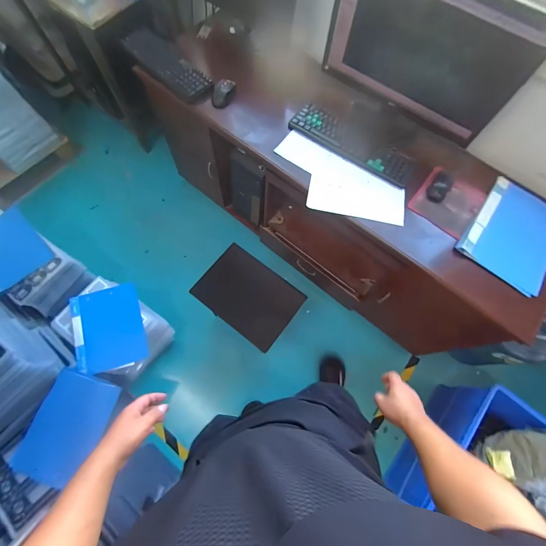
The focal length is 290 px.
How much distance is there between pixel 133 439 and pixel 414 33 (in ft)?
3.75

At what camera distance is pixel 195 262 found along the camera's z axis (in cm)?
149.3

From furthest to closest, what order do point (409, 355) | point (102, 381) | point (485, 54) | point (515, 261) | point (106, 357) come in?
1. point (409, 355)
2. point (106, 357)
3. point (102, 381)
4. point (515, 261)
5. point (485, 54)

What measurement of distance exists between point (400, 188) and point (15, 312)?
1.38 metres

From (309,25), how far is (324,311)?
1075mm

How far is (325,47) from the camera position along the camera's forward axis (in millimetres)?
908

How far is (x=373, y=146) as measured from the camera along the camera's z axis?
93.6 centimetres

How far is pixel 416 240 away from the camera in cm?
84.9

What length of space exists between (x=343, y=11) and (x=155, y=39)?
0.66m

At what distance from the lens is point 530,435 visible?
2.973 feet

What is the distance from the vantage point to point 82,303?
3.515 ft

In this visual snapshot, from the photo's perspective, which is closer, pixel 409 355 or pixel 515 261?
pixel 515 261

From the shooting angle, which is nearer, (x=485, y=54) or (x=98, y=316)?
(x=485, y=54)

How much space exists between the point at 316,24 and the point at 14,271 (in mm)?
1333

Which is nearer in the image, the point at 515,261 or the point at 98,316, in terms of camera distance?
the point at 515,261

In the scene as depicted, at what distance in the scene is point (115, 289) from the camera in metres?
1.13

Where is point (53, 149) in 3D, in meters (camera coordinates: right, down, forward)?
(-1.155, -0.650, 1.511)

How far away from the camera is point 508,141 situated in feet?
3.06

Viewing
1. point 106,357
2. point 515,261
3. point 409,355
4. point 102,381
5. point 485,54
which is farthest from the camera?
point 409,355

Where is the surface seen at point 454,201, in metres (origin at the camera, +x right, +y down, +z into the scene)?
(0.566, -0.223, 0.894)

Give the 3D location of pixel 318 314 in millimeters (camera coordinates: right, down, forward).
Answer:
(217, 200, 1368)

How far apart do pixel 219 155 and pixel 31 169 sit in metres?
1.09

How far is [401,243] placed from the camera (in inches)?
33.90
